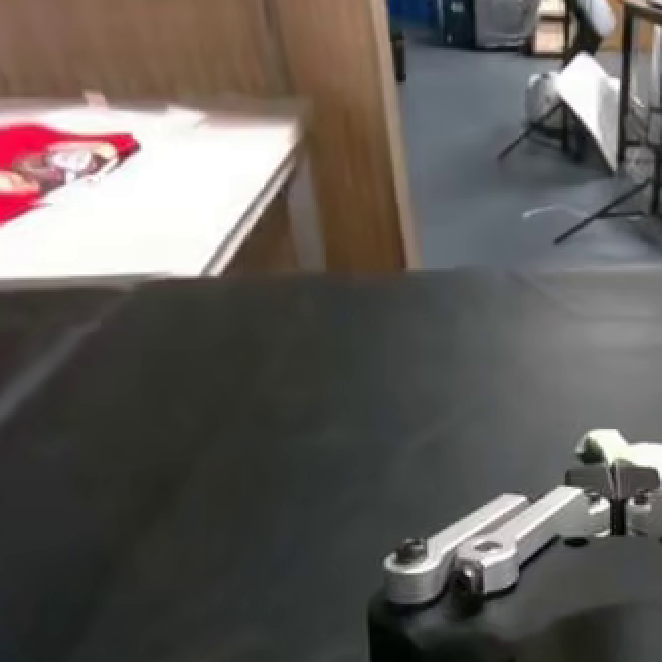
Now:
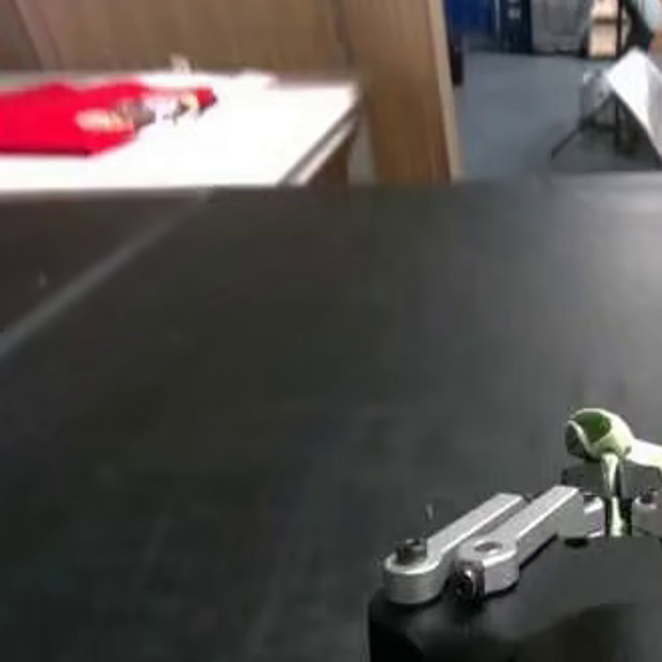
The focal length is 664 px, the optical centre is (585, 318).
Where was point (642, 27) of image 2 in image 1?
[590, 30]
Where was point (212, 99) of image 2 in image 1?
[133, 147]
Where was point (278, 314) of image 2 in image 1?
[219, 481]
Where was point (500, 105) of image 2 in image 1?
[443, 105]
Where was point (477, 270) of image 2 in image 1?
[446, 407]
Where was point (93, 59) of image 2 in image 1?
out of view
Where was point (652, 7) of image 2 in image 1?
[600, 10]
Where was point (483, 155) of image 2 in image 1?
[428, 157]
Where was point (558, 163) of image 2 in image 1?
[506, 169]
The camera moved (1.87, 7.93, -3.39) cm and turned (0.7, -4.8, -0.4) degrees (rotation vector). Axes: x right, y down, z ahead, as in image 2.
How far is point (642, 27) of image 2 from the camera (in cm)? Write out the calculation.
In image 1: (590, 30)
Lens distortion: small
With the camera's turn undone = (590, 30) rotated by (-0.7, 4.8, 0.4) degrees = (648, 39)
Disparity in y = 39 - 27 = 12 px
Pixels from centre = 39 - 318 = -279 px
Depth = (focal length * move down - pixels from centre * move ahead) / disparity = (664 * 7.93 - (-279) * (-3.39)) / 12 = (5265.52 - 945.81) / 12 = 4319.71 / 12 = 360.0 cm
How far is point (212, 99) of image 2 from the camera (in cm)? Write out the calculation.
In image 1: (133, 147)
Lens distortion: small
With the camera's turn undone = (133, 147) rotated by (-0.7, 4.8, 0.4) degrees = (212, 161)
Disparity in y = 161 - 99 = 62 px
Pixels from centre = 161 - 318 = -157 px
Depth = (focal length * move down - pixels from centre * move ahead) / disparity = (664 * 7.93 - (-157) * (-3.39)) / 62 = (5265.52 - 532.23) / 62 = 4733.29 / 62 = 76.3 cm
